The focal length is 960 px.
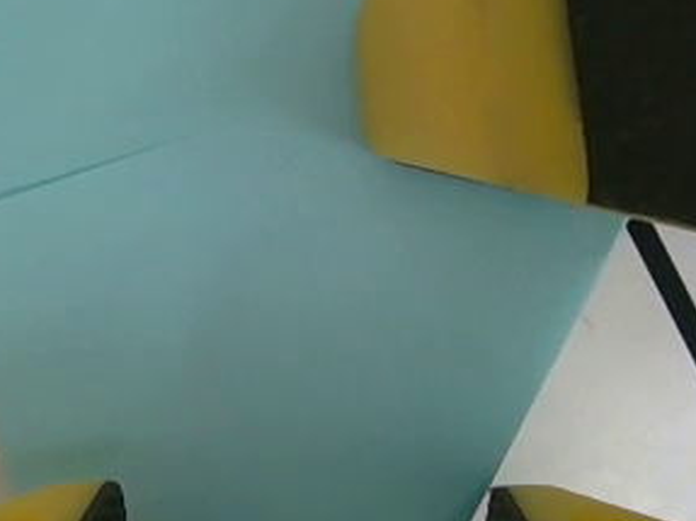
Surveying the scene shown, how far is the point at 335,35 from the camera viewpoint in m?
0.124

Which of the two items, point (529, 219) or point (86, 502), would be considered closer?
point (86, 502)

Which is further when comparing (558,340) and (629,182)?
(558,340)

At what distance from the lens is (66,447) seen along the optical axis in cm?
11.0

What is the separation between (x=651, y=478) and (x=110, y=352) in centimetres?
7.1

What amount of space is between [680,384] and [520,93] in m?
0.077

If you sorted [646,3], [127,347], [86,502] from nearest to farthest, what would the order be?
[646,3], [86,502], [127,347]

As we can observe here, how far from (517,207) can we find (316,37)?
0.113ft

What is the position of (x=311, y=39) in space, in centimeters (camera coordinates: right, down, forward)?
(-0.5, -2.9, 12.3)

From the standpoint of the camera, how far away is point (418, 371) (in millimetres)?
122

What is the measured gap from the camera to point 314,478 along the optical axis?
0.117 meters

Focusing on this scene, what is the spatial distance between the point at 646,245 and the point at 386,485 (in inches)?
1.88

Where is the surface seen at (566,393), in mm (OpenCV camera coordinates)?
(28, 17, 126)

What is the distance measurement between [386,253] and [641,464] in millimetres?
43

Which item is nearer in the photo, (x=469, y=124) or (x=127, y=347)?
(x=469, y=124)

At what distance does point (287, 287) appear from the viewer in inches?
4.67

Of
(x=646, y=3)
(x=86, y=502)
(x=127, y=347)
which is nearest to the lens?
(x=646, y=3)

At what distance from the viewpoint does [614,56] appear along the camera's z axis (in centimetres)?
6.0

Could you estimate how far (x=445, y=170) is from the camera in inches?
3.32

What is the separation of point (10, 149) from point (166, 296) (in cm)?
2.6

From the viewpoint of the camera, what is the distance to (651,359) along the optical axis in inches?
5.11

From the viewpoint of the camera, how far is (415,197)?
12.4 centimetres

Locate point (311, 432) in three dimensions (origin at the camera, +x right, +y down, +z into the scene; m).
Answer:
(-0.005, 0.020, 0.117)
